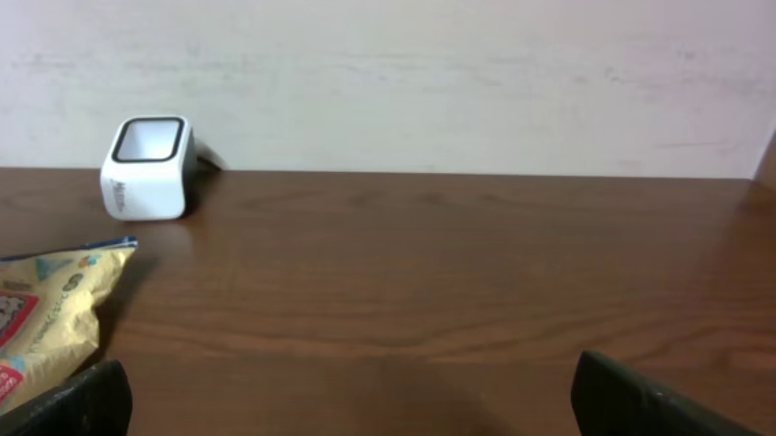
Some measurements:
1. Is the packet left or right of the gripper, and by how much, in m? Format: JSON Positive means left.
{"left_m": 0.228}
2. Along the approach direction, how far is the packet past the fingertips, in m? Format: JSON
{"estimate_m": 0.165}
